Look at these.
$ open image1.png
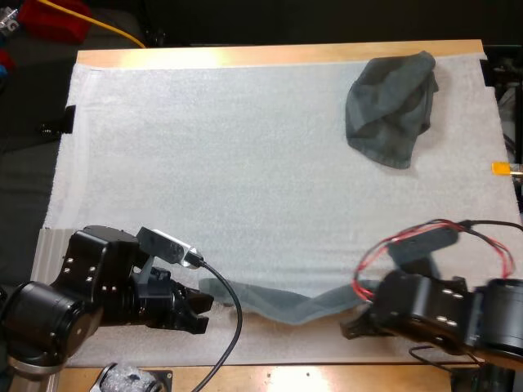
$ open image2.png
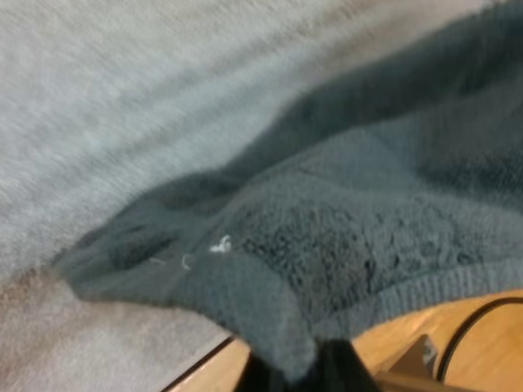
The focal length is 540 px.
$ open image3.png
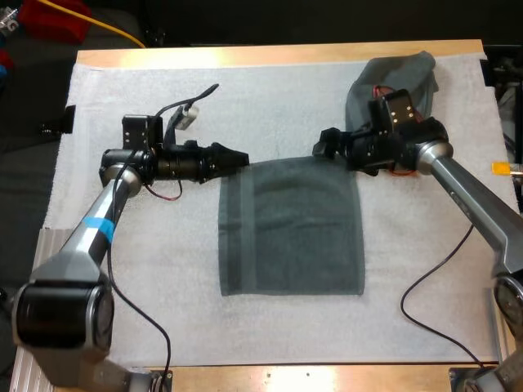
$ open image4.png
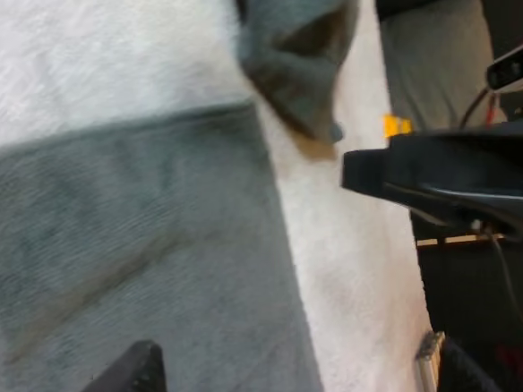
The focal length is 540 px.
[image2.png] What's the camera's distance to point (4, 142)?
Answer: approx. 337 millimeters
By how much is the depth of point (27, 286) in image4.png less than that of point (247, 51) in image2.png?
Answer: 209 millimeters
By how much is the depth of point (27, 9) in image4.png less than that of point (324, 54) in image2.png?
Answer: 233 millimeters
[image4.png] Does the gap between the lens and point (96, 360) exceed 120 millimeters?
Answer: yes
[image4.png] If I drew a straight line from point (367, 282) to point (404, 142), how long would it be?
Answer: approx. 281 millimeters
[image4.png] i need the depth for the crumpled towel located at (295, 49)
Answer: approx. 363 millimeters
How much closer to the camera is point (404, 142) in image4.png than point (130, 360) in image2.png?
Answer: 116 millimeters
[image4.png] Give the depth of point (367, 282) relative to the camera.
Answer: approx. 499 millimeters
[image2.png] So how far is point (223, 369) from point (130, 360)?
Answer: approx. 64 millimeters
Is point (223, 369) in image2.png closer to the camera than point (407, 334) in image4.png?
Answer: yes
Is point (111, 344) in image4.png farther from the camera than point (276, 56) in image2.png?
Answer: no
